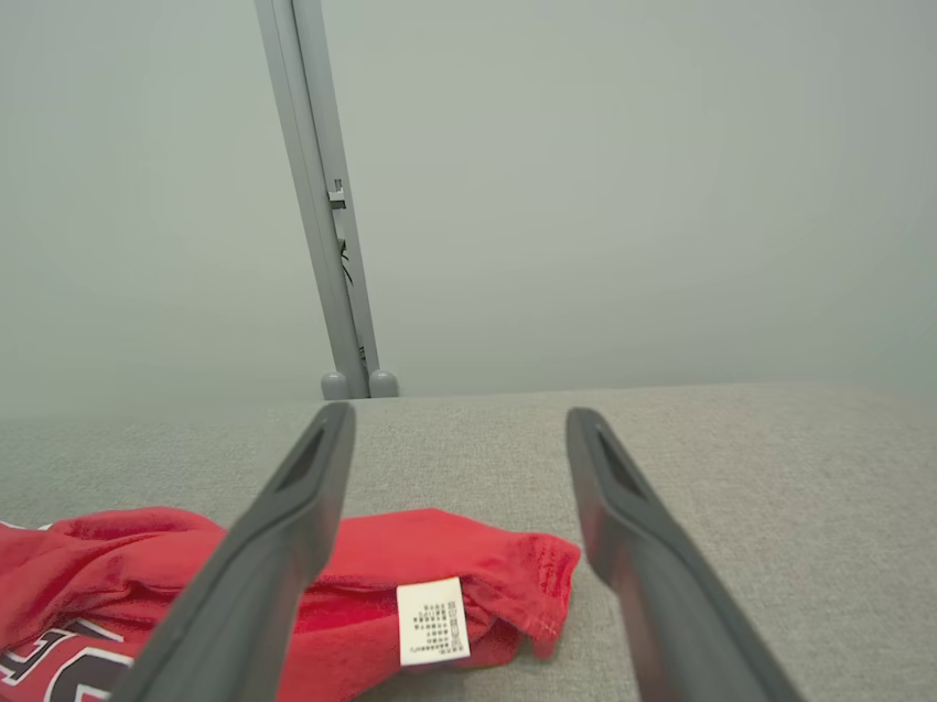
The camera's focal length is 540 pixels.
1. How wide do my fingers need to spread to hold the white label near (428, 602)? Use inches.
1.0 in
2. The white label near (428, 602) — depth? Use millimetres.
206 mm
